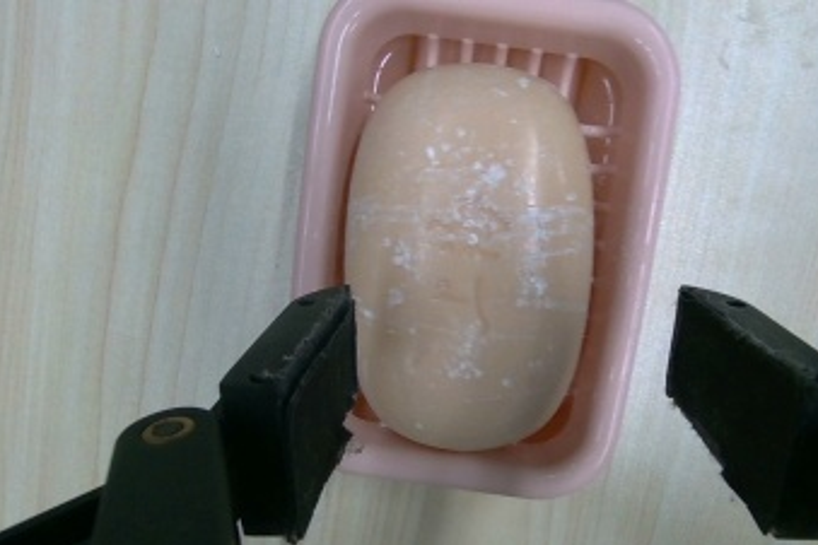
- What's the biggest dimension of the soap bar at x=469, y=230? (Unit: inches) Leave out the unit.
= 3.5
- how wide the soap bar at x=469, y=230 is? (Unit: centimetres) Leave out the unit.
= 5.6
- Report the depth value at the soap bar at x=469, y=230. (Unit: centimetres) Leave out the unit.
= 11.4
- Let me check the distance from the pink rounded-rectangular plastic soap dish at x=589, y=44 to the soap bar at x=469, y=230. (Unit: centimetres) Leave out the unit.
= 5.7
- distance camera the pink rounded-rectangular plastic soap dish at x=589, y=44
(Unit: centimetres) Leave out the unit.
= 12.7
